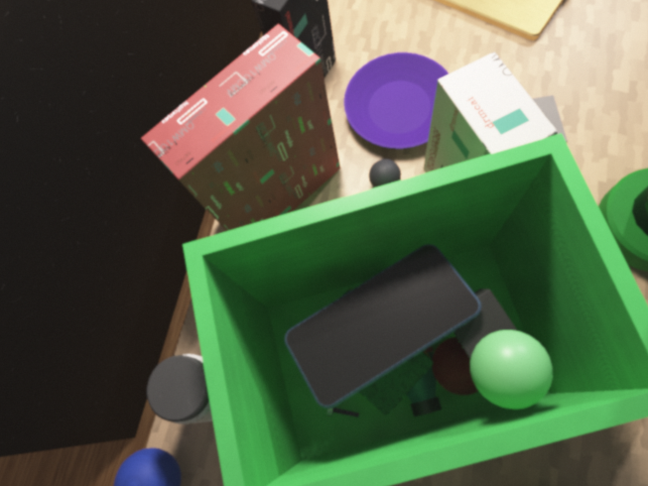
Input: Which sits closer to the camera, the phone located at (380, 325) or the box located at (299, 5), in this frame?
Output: phone
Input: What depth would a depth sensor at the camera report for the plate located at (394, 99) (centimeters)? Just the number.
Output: 63.4
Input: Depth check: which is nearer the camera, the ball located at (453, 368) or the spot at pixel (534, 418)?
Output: spot at pixel (534, 418)
